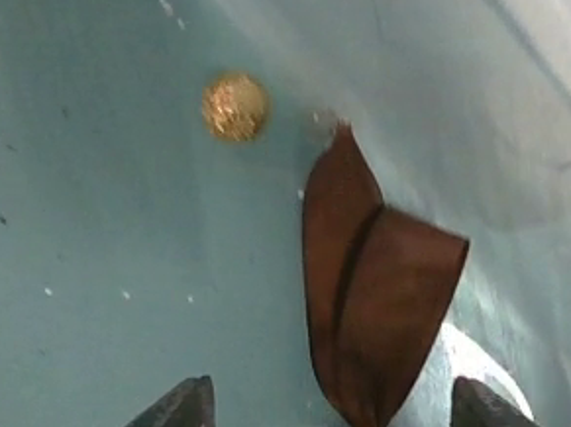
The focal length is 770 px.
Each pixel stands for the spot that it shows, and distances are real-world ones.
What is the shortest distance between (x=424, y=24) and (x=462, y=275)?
5.4 cm

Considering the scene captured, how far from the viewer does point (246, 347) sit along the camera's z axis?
17.3 centimetres

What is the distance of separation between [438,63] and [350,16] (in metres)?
0.02

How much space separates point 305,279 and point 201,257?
0.03 metres

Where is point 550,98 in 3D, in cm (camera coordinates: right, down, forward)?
(5.8, -2.5, 16.8)

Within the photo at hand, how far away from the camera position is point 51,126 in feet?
0.55

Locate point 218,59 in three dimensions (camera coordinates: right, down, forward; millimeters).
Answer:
(-14, -32, 166)

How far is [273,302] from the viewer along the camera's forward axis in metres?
0.17

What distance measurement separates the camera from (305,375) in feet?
0.57

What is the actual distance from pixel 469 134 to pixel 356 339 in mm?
51

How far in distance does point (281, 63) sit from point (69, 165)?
0.05 m

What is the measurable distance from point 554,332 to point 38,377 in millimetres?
117

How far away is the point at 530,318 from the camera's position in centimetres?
16.9

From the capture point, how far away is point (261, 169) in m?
0.17

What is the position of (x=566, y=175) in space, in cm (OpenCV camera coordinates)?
(6.3, -0.9, 16.9)

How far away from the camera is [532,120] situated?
0.17 meters

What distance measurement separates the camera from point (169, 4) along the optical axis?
165 millimetres

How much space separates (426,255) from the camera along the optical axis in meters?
0.15
